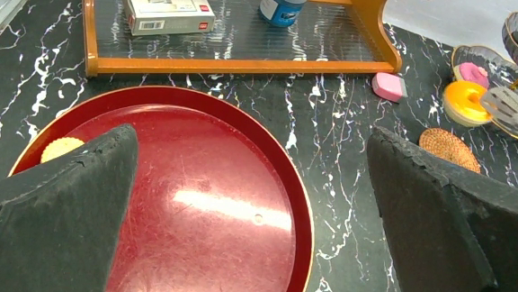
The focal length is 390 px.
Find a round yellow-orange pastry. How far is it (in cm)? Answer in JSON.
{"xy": [464, 93], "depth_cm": 54.5}
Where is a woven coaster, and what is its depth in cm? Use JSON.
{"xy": [440, 142], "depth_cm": 60.7}
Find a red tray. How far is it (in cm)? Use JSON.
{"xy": [218, 241], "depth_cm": 39.5}
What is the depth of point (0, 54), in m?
0.446
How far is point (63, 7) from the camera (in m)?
0.522
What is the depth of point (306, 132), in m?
0.532
